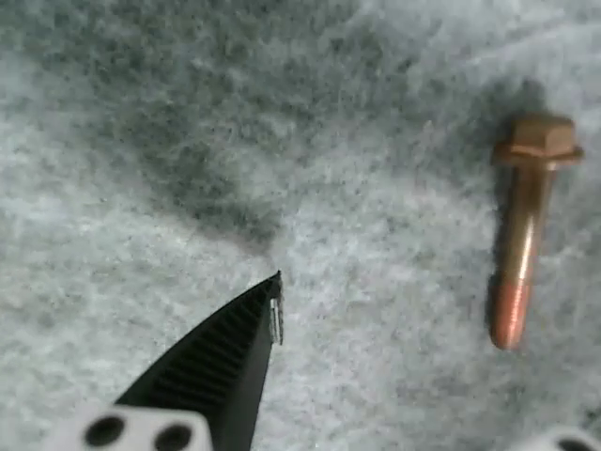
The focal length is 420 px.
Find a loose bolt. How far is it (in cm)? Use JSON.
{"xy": [527, 245], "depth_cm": 12.4}
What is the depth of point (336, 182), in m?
0.12
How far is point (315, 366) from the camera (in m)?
0.15
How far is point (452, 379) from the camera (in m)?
0.15
